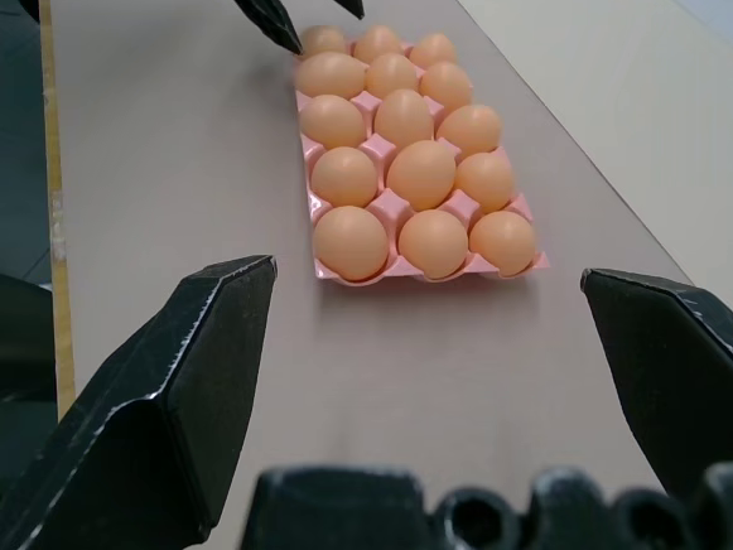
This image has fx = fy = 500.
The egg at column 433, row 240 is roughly 3.9cm across.
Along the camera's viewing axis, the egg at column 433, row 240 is 27.1cm out.
